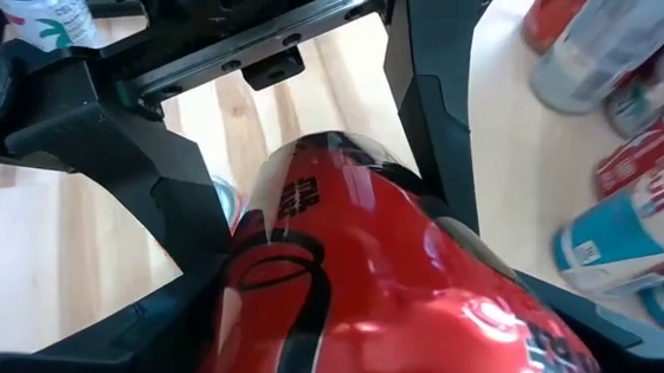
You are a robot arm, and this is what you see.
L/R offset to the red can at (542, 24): 17.2 centimetres to the right.
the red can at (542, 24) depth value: 31.8 centimetres.
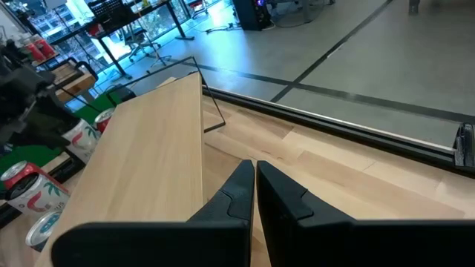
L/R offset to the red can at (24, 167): 33.2 centimetres to the left.
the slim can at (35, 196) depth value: 33.7 centimetres.
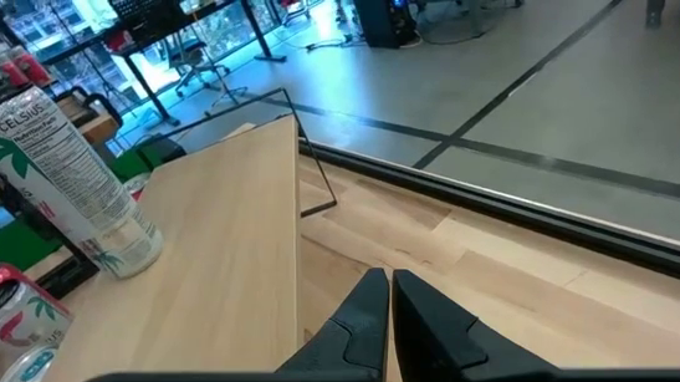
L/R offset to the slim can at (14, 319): 29.5 centimetres to the left.
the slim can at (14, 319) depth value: 33.1 centimetres.
